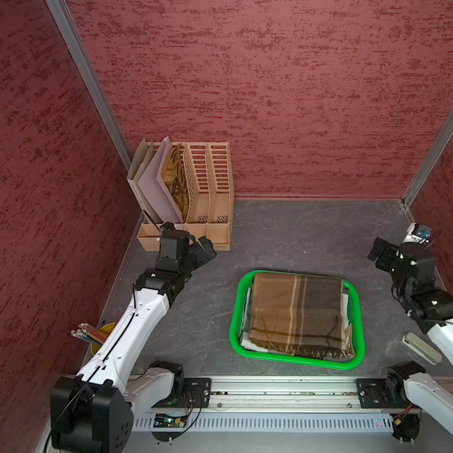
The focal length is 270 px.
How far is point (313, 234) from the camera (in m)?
1.118
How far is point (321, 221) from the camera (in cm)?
115.5
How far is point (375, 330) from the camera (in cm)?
87.6
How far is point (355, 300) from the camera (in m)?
0.835
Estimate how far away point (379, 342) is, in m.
0.855
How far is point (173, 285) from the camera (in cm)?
56.6
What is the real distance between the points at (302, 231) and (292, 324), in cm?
44.2
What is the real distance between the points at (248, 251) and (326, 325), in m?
0.417
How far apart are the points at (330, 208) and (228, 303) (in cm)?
60.9
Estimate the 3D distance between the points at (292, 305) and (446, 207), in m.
0.697
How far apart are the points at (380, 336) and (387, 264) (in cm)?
31.5
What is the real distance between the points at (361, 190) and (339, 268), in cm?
41.9
